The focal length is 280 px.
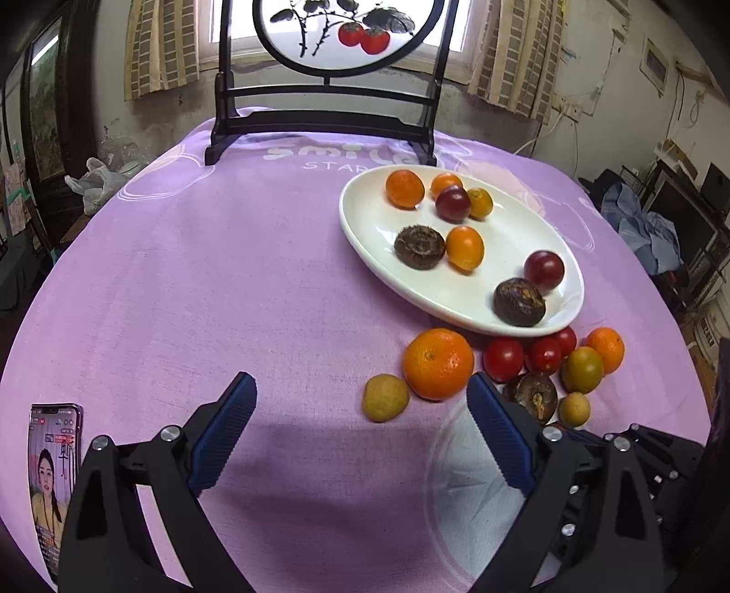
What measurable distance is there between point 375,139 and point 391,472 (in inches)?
19.05

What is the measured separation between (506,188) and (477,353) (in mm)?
322

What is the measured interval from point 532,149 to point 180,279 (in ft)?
4.251

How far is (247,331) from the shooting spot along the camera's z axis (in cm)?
17.8

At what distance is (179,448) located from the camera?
63mm

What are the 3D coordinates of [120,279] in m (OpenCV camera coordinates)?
(-0.219, -0.019, 0.185)

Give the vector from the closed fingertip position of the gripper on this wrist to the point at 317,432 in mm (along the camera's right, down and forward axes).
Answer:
(-24, 39, 14)

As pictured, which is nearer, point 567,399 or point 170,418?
point 170,418

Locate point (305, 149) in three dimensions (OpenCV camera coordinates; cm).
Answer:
(-8.4, -22.9, 37.8)

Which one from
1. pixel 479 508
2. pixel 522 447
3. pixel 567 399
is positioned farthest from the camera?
pixel 567 399

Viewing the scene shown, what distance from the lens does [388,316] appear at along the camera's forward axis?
0.662 feet

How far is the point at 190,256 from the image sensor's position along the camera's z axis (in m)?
0.214

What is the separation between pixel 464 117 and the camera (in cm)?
87.2

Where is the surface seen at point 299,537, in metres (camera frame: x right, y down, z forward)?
(-0.031, 0.122, 0.103)

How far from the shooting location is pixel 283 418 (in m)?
0.146

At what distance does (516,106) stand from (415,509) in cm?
106.2

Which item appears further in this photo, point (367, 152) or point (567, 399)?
point (367, 152)

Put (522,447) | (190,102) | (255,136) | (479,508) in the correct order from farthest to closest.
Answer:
1. (190,102)
2. (255,136)
3. (479,508)
4. (522,447)

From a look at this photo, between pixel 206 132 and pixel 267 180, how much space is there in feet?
0.977

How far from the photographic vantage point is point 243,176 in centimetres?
31.0

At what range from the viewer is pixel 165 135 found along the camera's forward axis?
0.818 m

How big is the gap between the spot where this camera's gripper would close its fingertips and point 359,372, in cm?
4.2

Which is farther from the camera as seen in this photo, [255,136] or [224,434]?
[255,136]

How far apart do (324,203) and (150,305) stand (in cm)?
19.8

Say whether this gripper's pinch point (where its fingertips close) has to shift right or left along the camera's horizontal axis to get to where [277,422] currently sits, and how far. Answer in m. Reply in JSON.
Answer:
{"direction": "left", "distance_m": 0.047}

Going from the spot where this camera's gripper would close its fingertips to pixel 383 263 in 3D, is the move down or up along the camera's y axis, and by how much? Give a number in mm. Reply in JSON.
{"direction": "up", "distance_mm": 65}

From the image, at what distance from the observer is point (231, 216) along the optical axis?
255 millimetres
